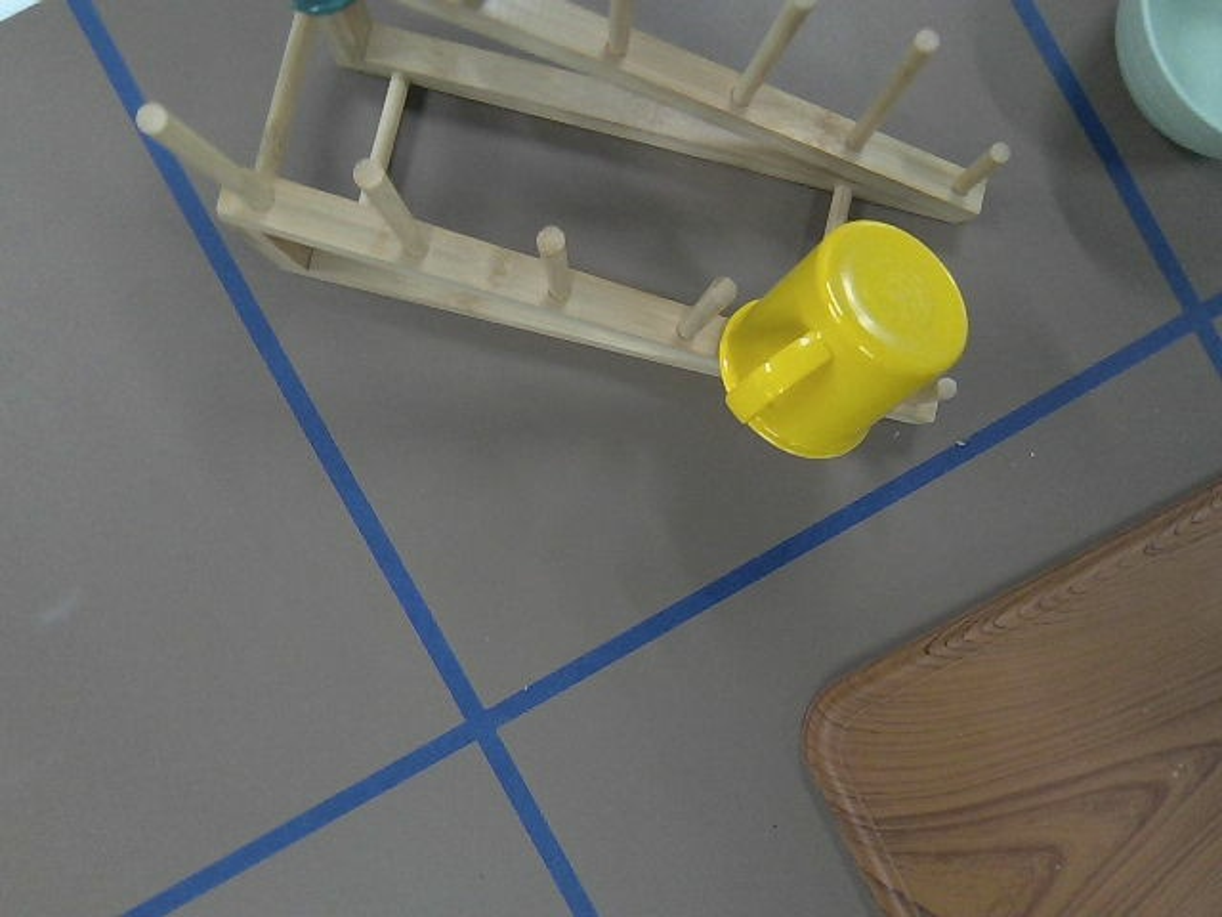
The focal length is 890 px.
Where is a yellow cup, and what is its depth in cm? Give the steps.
Pixel: (863, 325)
Endpoints: (744, 423), (937, 260)
Apparent size = √((937 − 744)² + (423 − 260)²) = 253 px
Real size ≈ 9.5 cm
Depth = focal length × real size ÷ apparent size = 890 × 9.5 ÷ 253 = 33.4 cm
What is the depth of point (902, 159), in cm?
40.1
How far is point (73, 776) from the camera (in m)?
0.406
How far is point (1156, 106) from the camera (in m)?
0.397
